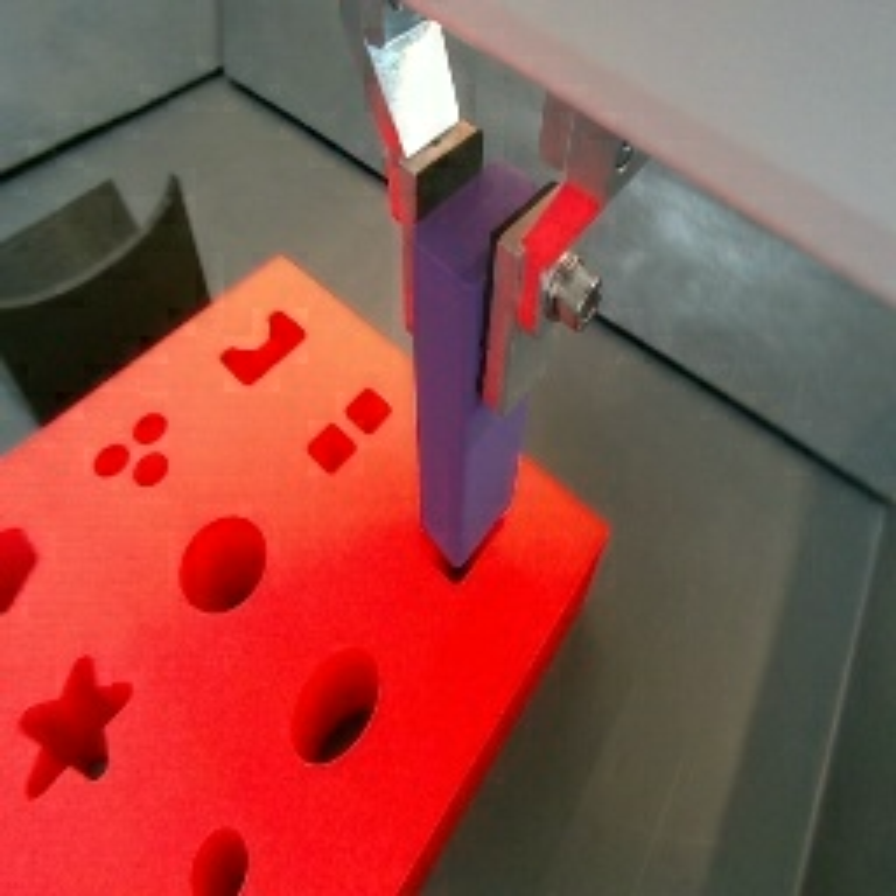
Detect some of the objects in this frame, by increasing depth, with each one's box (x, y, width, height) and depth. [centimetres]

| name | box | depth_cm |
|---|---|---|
| red shape sorter box | [0, 259, 606, 637] | 20.9 |
| dark gray curved block | [0, 178, 206, 246] | 30.4 |

